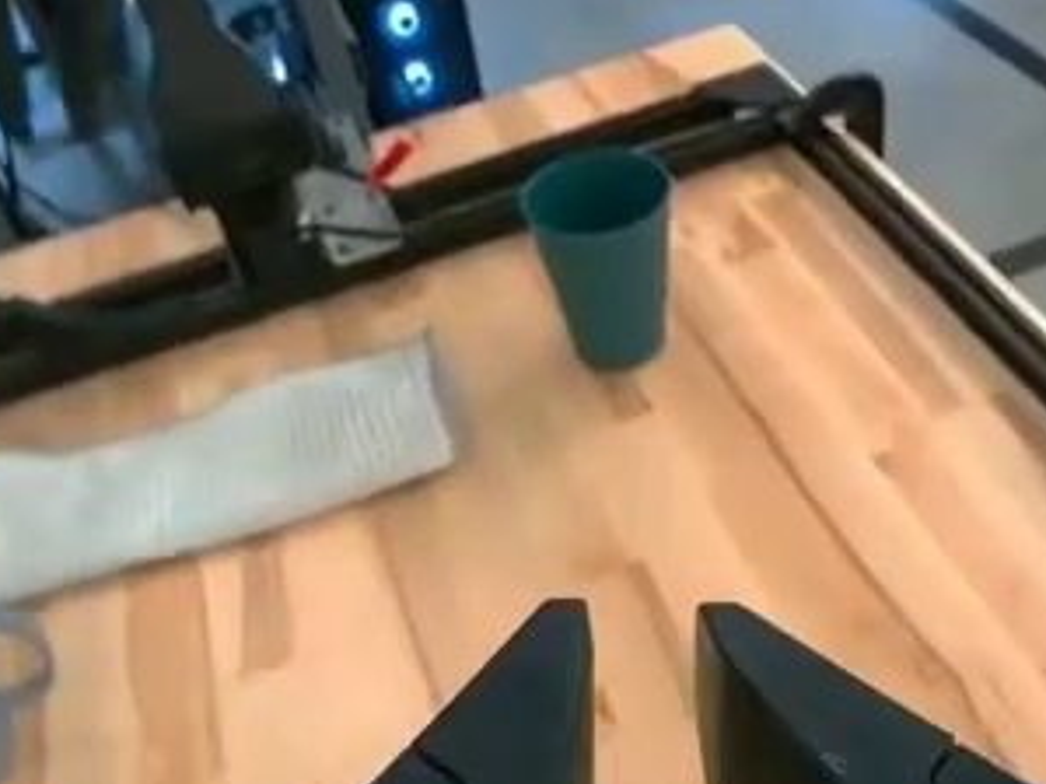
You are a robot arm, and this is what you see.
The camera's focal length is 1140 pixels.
The estimated length of the dark green cup is 12 centimetres.
The width across the dark green cup works out to 7 centimetres.
The dark green cup has a depth from the camera of 60 centimetres.
